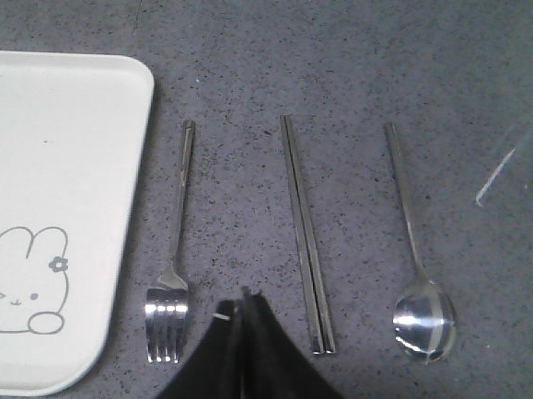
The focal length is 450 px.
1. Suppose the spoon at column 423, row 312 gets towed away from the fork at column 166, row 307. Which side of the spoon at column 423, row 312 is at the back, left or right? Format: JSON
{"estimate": "left"}
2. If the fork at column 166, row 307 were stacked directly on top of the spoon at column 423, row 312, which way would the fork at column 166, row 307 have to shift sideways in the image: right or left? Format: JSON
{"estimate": "right"}
